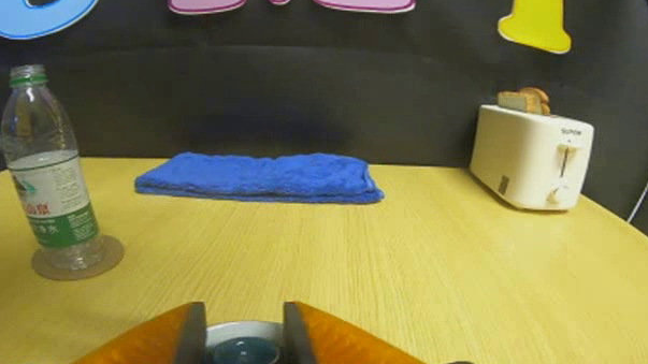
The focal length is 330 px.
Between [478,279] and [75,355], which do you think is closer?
[75,355]

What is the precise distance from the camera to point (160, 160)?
22.10 inches

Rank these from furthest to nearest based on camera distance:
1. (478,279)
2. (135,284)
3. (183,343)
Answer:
(478,279) > (135,284) > (183,343)

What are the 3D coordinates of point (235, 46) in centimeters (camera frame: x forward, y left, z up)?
(45.3, 12.3, 24.3)

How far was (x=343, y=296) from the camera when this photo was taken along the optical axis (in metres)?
0.245

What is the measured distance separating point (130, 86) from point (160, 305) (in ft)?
1.511

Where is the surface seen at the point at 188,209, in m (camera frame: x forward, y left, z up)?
(0.376, 0.165, -0.039)

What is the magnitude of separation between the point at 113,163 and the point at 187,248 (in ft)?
1.253

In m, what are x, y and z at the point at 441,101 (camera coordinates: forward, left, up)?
(0.517, -0.211, 0.156)

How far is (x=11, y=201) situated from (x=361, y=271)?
531 millimetres

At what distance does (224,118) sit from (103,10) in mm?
325

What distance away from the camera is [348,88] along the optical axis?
1.658 ft

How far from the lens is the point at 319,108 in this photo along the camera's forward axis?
1.725 feet

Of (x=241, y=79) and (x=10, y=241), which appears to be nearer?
(x=10, y=241)

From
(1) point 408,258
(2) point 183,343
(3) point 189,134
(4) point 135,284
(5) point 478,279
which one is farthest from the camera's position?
(3) point 189,134

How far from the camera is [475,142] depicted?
514 millimetres

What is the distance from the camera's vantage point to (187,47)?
447 millimetres

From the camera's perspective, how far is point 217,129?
54.2 centimetres

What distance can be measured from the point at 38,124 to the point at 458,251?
0.410 metres

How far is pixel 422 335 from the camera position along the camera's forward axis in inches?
7.94

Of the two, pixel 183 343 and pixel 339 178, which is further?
pixel 339 178

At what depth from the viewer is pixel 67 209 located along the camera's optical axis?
0.663 feet

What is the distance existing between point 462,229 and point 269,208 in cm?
24.6
